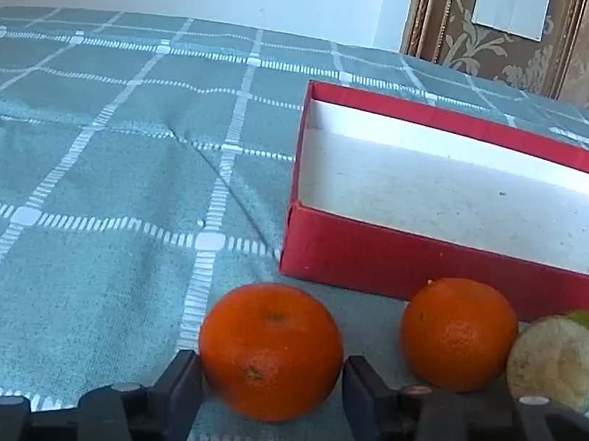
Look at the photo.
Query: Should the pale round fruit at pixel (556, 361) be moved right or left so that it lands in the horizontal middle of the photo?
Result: Left
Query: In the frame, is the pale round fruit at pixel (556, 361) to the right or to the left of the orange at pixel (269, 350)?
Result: Right
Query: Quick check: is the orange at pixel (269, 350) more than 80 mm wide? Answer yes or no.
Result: No
